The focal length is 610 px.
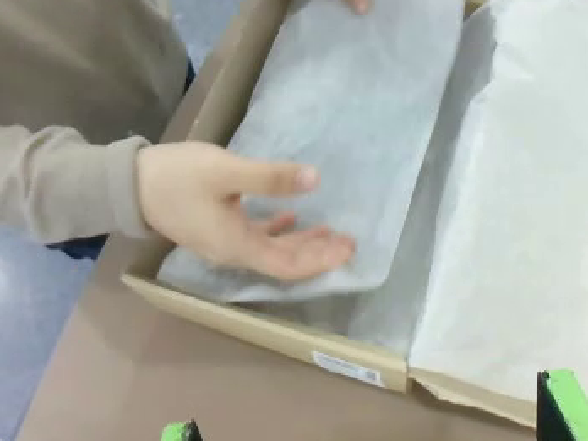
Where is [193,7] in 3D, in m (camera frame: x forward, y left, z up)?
(1.873, 0.327, 0.681)

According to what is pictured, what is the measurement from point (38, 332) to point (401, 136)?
1432 millimetres

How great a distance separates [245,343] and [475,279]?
216 mm

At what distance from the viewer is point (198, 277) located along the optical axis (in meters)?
0.470

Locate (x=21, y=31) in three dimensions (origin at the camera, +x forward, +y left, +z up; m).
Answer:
(0.487, 0.242, 0.165)

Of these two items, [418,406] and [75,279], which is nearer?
[418,406]

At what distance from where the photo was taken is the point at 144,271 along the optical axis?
468 mm

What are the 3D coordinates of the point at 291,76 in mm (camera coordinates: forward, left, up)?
(508, 3, 121)

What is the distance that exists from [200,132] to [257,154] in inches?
1.98

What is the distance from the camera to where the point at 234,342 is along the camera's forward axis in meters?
0.522

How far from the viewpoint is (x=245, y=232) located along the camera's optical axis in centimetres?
39.1

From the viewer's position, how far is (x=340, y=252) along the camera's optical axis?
40.2cm

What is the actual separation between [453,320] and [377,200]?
107mm

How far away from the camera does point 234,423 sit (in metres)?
0.496

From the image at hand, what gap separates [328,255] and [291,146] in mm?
120

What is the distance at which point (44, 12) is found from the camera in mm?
507

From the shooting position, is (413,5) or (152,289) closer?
(152,289)

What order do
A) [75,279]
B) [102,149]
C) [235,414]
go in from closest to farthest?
1. [102,149]
2. [235,414]
3. [75,279]

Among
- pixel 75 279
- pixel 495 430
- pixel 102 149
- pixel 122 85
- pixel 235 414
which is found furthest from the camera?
pixel 75 279

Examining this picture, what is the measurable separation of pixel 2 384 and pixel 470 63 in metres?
1.555

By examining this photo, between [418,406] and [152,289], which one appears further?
[418,406]

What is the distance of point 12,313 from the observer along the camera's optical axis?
161.8cm

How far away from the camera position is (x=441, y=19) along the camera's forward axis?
0.474 meters
